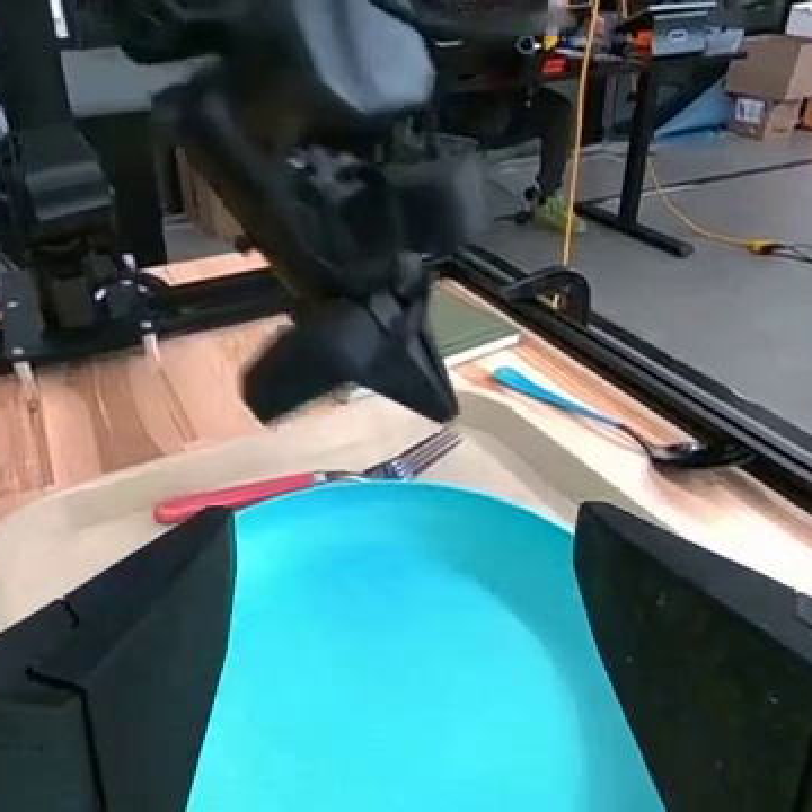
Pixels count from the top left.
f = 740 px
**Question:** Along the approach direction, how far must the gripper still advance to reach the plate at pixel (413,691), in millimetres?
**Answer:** The plate at pixel (413,691) lies ahead of the gripper tips, along the gripper axis, by 179 mm.

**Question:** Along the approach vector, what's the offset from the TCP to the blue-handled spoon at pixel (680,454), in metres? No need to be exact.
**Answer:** The gripper's remaining advance to be level with the blue-handled spoon at pixel (680,454) is 0.35 m.

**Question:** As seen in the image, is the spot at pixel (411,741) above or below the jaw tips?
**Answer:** The spot at pixel (411,741) appears below the jaw tips in the image.

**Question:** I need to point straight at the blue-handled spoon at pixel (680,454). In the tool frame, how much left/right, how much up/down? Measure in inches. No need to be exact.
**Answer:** The in-plane displacement from the gripper axis to the blue-handled spoon at pixel (680,454) amounts to 8 in right and 6 in down.

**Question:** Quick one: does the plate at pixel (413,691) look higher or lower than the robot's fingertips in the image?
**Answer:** In the image, the plate at pixel (413,691) appears lower than the robot's fingertips.

